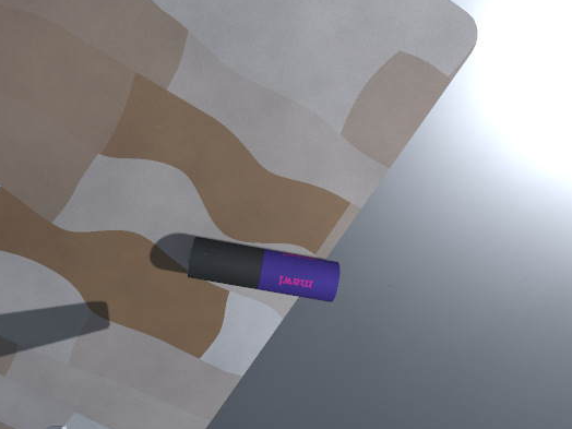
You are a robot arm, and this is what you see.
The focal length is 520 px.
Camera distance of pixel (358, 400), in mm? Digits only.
269
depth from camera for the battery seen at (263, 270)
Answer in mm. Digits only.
220
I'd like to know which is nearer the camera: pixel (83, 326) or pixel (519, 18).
pixel (519, 18)
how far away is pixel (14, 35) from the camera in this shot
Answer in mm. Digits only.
202
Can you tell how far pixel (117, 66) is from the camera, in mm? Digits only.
207
